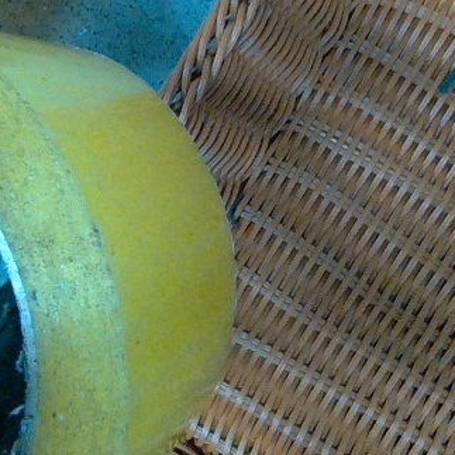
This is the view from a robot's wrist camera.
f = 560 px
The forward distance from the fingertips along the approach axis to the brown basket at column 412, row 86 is one hundred forty-one millimetres.
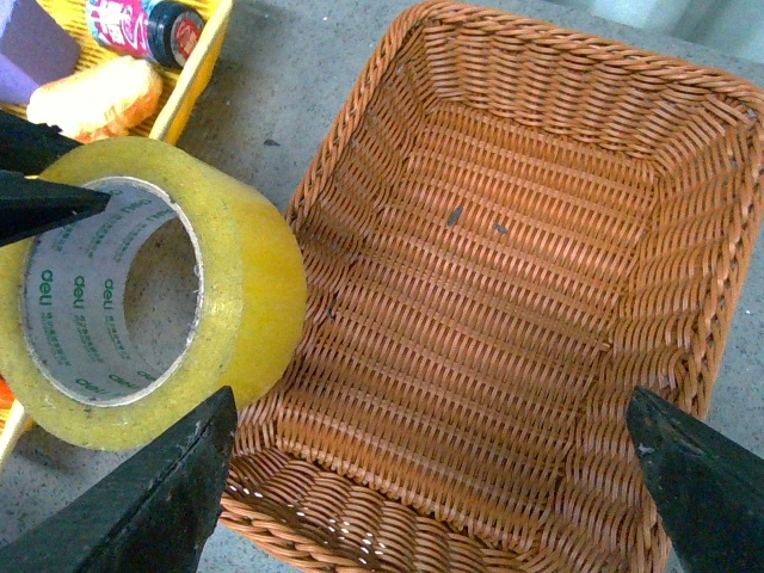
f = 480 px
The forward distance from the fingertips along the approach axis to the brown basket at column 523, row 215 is two hundred twenty-nine millimetres.
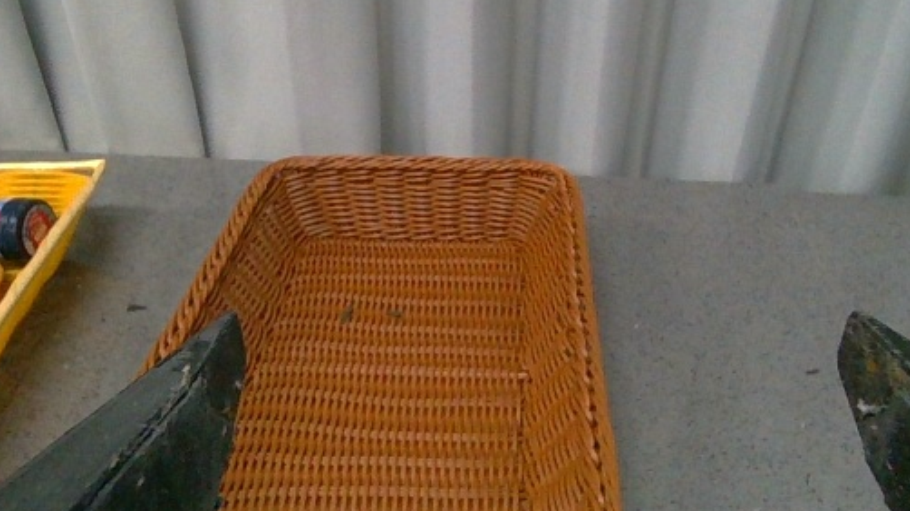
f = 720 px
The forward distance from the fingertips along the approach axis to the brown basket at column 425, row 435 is two hundred three millimetres.
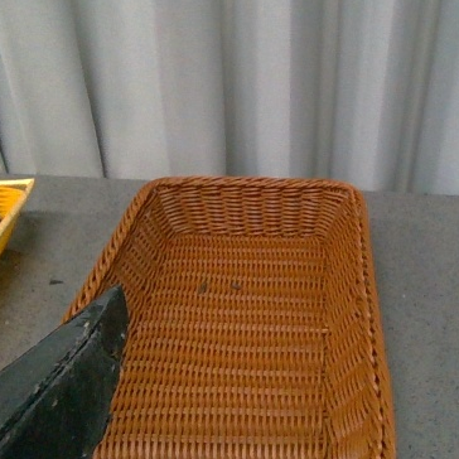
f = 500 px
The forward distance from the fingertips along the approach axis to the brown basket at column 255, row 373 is one hundred ninety-nine millimetres.
